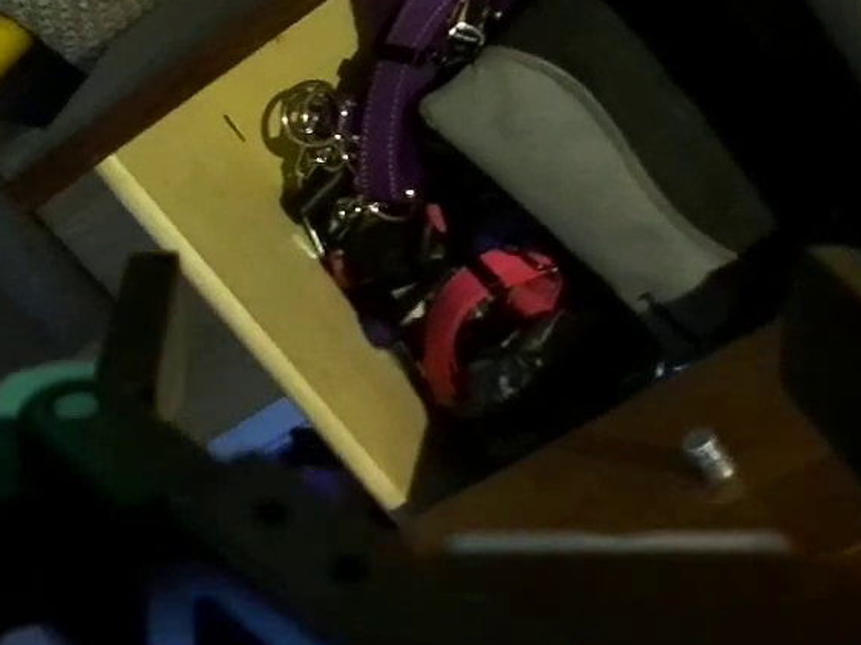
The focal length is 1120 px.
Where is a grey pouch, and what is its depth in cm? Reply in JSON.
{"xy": [567, 115], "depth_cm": 53.6}
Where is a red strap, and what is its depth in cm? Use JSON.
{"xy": [527, 288], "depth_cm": 58.7}
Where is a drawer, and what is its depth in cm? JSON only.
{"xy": [241, 39], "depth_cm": 43.1}
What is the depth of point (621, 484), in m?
0.435
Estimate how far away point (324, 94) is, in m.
0.596
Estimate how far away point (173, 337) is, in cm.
14.2
